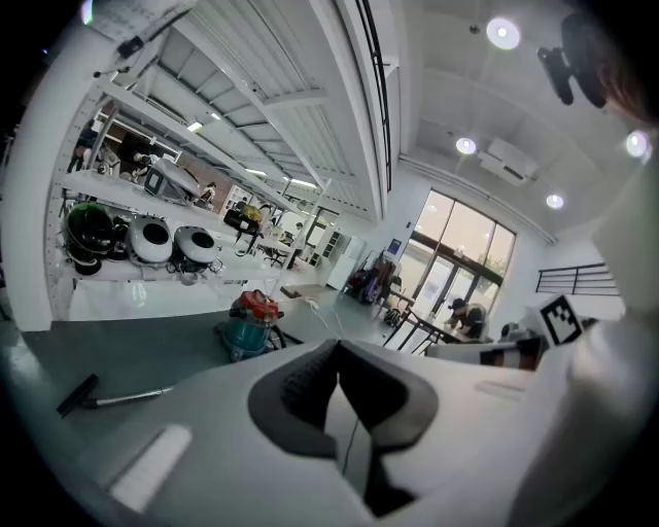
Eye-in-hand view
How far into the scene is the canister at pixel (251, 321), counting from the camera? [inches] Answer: 33.7 inches
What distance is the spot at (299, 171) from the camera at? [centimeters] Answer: 162.1 centimeters
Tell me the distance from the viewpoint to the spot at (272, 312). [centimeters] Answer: 98.3 centimeters
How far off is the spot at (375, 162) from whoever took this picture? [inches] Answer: 92.8 inches
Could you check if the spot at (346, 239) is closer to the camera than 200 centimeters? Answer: nope
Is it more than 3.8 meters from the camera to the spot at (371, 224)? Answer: yep
